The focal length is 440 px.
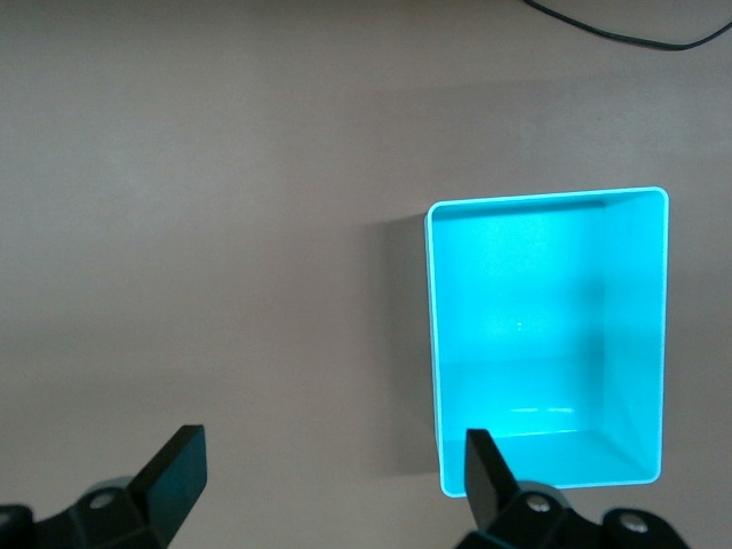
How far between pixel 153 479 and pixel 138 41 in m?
0.532

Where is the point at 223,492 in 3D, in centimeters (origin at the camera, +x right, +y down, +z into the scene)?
(-18.6, 27.6, 56.2)

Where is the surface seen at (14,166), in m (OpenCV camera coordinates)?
(-0.410, -0.127, 0.507)

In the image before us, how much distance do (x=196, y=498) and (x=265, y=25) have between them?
1.636ft

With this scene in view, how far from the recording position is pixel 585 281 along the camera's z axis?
535 mm

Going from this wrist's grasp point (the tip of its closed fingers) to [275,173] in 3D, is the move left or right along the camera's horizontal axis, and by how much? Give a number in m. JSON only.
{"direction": "left", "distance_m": 0.097}

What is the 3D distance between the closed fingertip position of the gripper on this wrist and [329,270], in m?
0.368

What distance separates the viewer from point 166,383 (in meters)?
0.541

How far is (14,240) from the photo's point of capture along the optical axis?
51.7 centimetres

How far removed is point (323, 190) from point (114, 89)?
26.2 cm

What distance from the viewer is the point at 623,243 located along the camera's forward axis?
49.2 centimetres

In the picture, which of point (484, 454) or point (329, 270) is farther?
point (329, 270)

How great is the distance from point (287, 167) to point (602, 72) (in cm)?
37.4

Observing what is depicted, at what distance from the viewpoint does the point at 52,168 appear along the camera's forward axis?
50.8 centimetres

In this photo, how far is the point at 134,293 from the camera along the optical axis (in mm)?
526

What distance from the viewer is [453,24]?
0.492 metres

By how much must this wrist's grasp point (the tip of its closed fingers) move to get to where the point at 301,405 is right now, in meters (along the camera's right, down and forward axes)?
(-0.073, 0.100, 0.383)

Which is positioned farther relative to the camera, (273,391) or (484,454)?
(273,391)

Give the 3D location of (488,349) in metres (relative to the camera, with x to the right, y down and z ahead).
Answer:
(0.148, 0.090, 0.547)

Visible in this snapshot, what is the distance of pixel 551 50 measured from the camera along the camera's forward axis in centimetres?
49.6

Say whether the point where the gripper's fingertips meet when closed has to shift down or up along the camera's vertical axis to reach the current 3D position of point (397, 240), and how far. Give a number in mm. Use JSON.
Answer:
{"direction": "up", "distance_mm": 101}

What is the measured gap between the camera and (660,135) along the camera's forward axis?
1.661 ft

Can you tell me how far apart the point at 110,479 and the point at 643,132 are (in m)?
0.774

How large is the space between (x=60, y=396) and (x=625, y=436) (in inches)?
26.84

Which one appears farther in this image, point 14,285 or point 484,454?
point 14,285
